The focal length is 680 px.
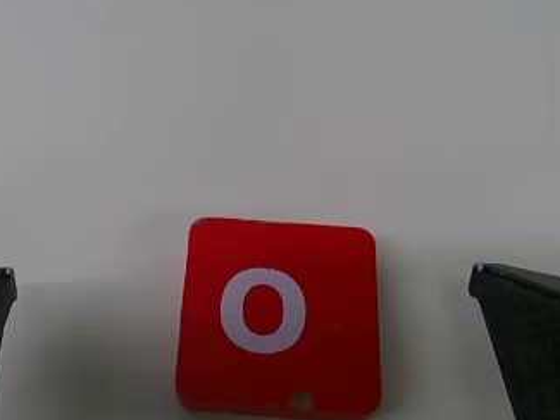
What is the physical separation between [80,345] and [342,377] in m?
0.044

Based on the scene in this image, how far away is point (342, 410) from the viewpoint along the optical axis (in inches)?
4.12

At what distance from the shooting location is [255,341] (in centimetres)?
10.7

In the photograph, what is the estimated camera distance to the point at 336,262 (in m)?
0.115

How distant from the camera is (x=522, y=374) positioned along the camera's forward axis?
9.5 centimetres

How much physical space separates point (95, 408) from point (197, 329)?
0.074ft

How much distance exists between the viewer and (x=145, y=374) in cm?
11.3

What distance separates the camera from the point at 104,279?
0.391 ft

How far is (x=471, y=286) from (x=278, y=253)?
3.0 centimetres

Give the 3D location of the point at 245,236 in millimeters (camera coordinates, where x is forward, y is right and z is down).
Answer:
(114, -6, 5)

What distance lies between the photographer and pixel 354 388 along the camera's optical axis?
106 millimetres

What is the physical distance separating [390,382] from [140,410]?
0.140ft

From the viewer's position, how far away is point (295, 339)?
0.354ft

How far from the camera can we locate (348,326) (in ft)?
0.362

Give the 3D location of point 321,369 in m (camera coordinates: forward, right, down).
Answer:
(0.107, 0.006, 0.025)

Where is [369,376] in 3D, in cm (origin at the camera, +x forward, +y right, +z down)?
(10.7, 1.4, 2.6)
